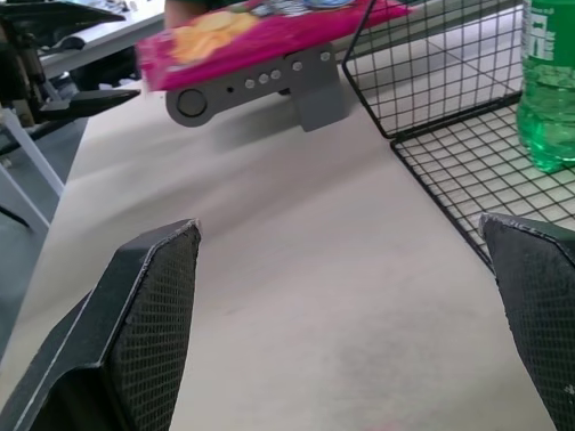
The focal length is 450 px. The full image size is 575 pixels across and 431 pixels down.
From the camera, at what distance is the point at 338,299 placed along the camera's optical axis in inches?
9.17

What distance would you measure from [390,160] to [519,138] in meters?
0.08

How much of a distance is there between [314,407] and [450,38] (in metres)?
0.37

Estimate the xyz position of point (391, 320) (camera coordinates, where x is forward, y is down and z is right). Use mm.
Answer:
(214, 50, 50)

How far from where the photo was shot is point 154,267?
75 millimetres

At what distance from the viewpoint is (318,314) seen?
0.23 metres

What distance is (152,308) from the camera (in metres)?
0.07

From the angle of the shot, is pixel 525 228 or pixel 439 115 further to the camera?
pixel 439 115

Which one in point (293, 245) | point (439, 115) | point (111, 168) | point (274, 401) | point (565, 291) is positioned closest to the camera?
point (565, 291)

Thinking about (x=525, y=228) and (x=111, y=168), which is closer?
(x=525, y=228)

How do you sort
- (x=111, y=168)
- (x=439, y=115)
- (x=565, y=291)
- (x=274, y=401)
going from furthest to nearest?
(x=111, y=168) → (x=439, y=115) → (x=274, y=401) → (x=565, y=291)

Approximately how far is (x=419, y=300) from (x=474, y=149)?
0.452ft

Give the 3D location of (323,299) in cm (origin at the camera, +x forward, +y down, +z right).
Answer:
(23.5, 4.4, 1.9)

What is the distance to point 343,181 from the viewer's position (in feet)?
1.03

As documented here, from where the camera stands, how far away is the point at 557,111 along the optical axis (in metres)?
0.24

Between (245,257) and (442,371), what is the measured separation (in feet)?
0.44

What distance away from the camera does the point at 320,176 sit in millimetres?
327

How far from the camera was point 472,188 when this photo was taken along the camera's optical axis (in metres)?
0.28

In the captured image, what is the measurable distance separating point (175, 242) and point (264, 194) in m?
0.24

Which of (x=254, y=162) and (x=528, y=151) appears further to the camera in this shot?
(x=254, y=162)

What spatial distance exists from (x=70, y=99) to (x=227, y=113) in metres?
0.14

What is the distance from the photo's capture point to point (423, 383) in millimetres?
185

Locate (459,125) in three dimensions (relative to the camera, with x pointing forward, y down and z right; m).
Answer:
(0.333, -0.067, 0.128)
